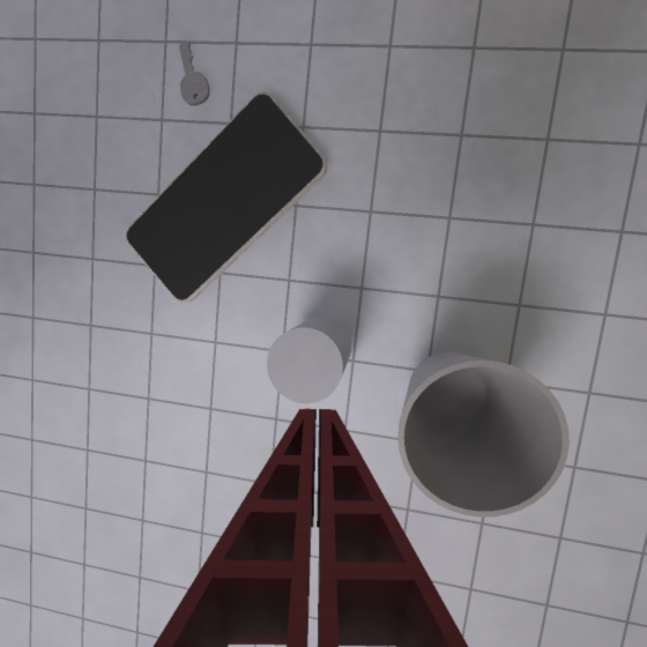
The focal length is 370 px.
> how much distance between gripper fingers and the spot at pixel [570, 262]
213mm
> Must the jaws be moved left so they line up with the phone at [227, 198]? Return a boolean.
true
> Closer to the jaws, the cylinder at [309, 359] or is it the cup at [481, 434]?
the cylinder
